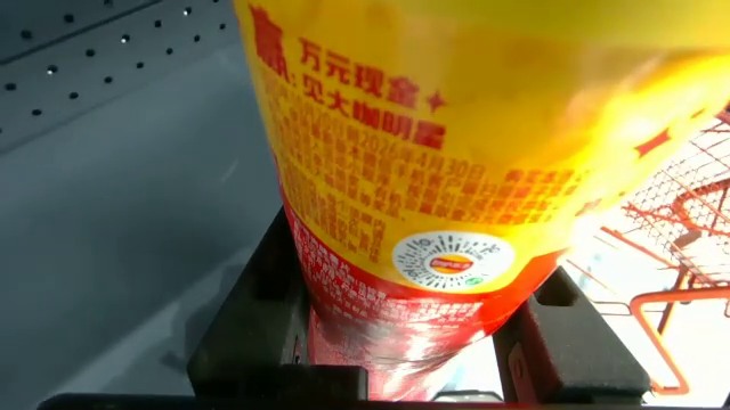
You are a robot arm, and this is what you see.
Question: Determine whether the surface at x=530, y=370 is positioned at a distance of less than 2 in from the camera. Answer yes or no.
Answer: No.

Question: The surface at x=74, y=201 — depth in inches?
Answer: I'd say 9.0 in.

Question: Which of the surface at x=144, y=182 and the surface at x=726, y=260 is at the front, depth-wise?
Answer: The surface at x=144, y=182 is closer to the camera.

Question: With the surface at x=227, y=333 as zero, what's the depth of the surface at x=127, y=294 in inches?
Answer: It's 5.5 in farther away.

